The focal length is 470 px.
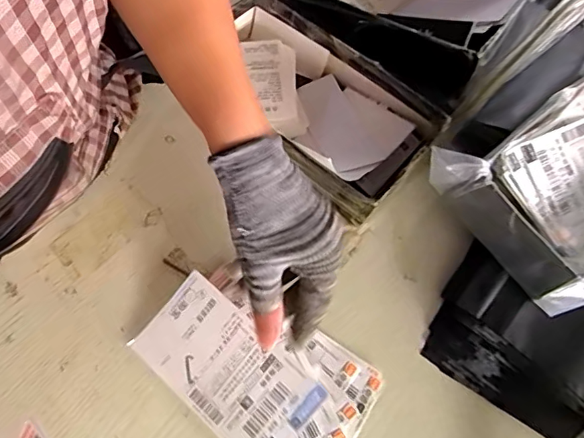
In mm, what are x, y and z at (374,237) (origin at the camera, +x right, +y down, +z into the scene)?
(67, 14, 419)

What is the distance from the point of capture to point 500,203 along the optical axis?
1.152ft

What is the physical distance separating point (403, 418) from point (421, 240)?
0.446 feet

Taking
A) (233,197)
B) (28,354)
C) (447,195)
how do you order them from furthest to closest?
1. (447,195)
2. (28,354)
3. (233,197)

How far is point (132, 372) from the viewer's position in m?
0.347

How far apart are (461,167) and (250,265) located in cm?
17.0

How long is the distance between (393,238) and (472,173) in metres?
0.091

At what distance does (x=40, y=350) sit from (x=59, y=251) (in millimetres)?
77

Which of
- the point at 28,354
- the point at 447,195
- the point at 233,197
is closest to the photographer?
the point at 233,197

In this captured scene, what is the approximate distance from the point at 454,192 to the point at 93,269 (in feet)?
0.950

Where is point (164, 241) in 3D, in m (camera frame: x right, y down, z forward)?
(-0.109, 0.019, 0.388)

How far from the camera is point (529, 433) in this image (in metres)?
0.370

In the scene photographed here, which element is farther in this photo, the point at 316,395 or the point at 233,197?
the point at 316,395

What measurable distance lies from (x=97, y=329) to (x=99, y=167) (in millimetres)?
131

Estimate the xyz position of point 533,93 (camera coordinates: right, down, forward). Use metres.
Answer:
(0.211, -0.114, 0.447)

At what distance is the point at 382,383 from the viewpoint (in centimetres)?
37.5

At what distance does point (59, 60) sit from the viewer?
9.04 inches

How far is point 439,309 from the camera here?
39.5 centimetres

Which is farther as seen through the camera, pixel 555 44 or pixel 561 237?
pixel 555 44

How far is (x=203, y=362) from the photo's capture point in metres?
0.354

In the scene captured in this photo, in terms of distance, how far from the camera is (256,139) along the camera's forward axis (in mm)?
281

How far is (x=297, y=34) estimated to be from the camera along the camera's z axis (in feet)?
1.414
